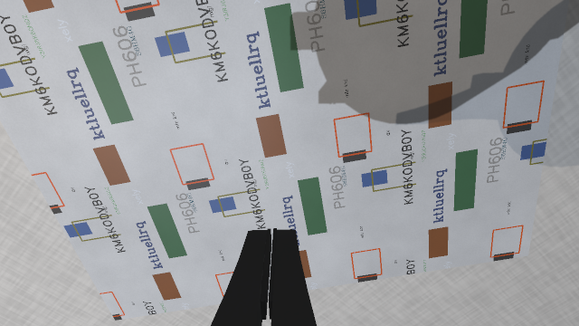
Operator: From the camera, how far is the spot at pixel column 395, row 25?
Robot: 0.153 metres
Operator: Is the spot at pixel column 554, row 174 out past 0.3 metres from the camera?
Robot: No
Operator: Please compute the straight-line distance between the spot at pixel column 132, row 242 and the spot at pixel column 217, row 105.
Robot: 0.109 metres
Operator: Quick one: how much further out is the spot at pixel column 524, row 261 than the spot at pixel column 55, row 82?
Robot: 0.055 metres
Operator: Does the spot at pixel column 132, row 242 sit beyond the 0.16 metres mark from the camera?
Robot: Yes
Operator: How much distance separates the camera from the spot at pixel column 574, row 62?
Robot: 0.162 metres
Operator: What depth would a depth sensor at the camera report for the spot at pixel column 217, row 105?
Robot: 0.166 metres
Operator: Not the pixel distance, the real one: how far is the spot at pixel column 395, row 25 from the spot at pixel column 574, row 62?
Robot: 0.098 metres
